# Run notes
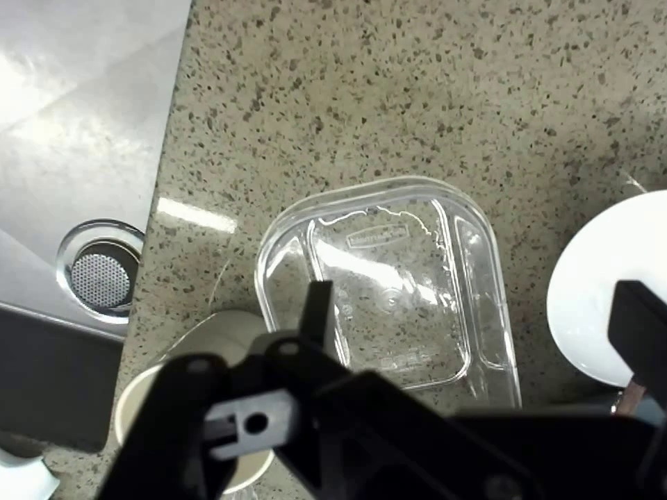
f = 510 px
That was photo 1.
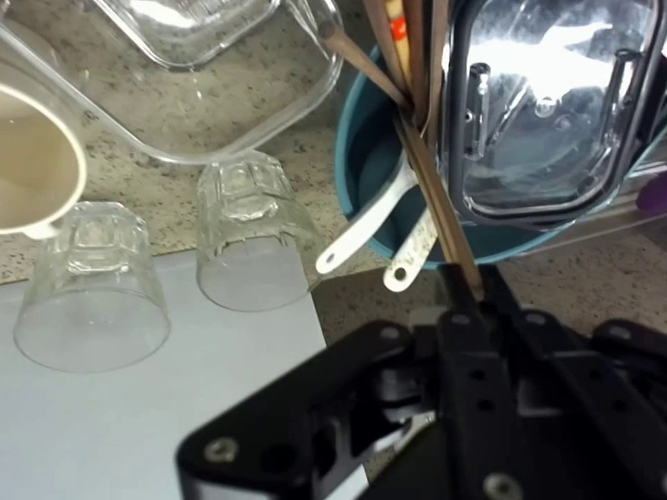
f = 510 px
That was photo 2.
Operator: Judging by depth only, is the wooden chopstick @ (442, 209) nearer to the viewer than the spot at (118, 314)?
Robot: yes
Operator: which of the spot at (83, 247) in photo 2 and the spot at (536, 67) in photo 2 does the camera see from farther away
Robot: spot at (83, 247) in photo 2
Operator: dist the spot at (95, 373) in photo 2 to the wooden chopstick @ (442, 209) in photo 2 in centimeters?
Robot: 31.2
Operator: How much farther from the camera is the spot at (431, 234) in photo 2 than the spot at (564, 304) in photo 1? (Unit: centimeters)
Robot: 6.3
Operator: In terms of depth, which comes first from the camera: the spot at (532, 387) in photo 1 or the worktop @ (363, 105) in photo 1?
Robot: worktop @ (363, 105) in photo 1
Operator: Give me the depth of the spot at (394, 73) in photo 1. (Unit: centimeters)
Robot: 31.3
